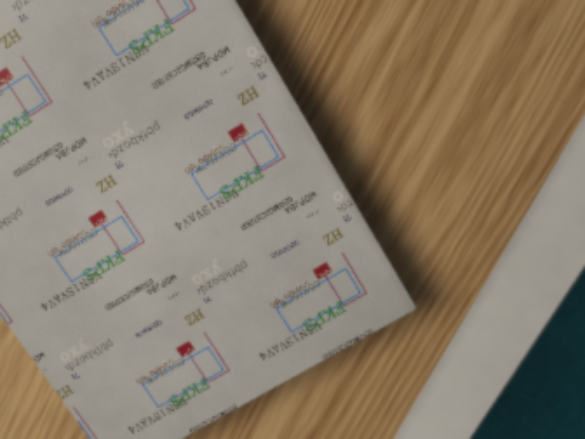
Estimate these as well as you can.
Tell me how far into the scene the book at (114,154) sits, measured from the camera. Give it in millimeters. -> 291 millimeters
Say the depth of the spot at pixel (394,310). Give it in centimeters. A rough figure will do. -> 31 centimeters
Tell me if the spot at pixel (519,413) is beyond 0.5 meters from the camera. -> yes
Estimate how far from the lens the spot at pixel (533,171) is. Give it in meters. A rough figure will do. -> 0.33 meters
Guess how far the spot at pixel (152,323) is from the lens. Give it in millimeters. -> 308 millimeters
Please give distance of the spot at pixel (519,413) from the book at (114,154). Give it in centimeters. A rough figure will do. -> 92 centimeters
